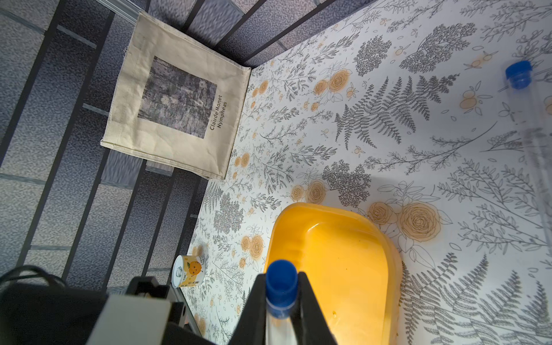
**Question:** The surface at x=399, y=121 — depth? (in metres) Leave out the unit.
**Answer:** 0.255

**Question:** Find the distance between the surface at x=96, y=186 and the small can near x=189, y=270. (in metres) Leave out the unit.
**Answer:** 0.348

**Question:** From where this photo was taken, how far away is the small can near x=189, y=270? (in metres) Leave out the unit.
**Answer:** 0.499

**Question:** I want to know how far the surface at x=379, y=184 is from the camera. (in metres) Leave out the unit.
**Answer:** 0.254

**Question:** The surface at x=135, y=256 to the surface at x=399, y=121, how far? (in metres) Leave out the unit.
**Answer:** 0.774

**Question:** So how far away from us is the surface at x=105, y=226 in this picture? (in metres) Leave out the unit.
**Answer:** 0.559

